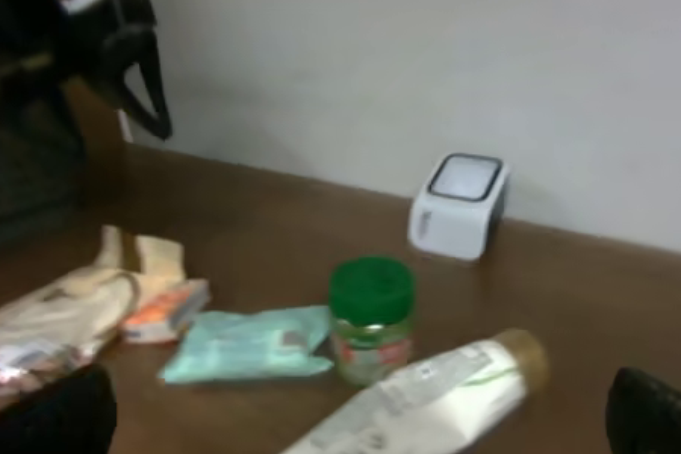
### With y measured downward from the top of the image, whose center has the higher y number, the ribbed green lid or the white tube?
The white tube.

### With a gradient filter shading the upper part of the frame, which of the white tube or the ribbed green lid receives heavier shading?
The ribbed green lid.

